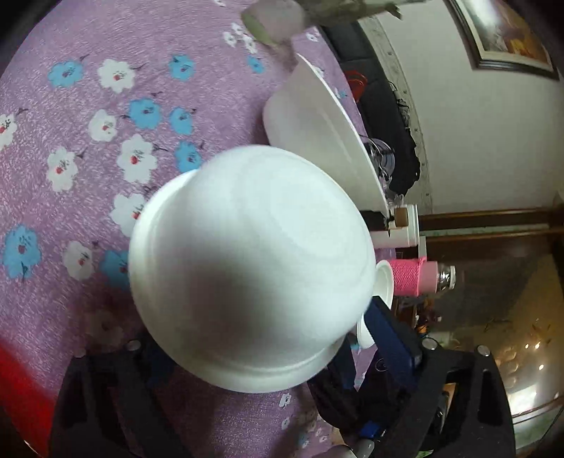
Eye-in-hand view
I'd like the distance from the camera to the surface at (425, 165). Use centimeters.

136.3

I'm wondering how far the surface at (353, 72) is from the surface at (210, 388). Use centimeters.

98.7

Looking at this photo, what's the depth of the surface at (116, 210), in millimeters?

80

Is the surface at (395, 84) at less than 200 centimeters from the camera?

Yes.

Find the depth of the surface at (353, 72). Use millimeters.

647

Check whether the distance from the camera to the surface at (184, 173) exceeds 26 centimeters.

No.

